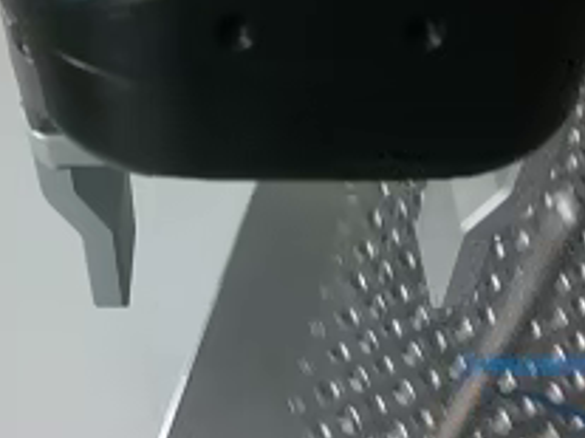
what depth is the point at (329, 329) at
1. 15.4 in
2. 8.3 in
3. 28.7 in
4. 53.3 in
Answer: 1
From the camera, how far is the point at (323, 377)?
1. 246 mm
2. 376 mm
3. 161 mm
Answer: 2
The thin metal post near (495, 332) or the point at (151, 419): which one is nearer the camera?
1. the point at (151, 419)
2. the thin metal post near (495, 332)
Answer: 2
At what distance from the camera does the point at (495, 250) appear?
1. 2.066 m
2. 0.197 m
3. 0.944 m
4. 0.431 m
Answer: 4
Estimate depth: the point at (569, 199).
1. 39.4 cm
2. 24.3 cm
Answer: 2
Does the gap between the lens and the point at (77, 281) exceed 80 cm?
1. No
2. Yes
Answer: 1
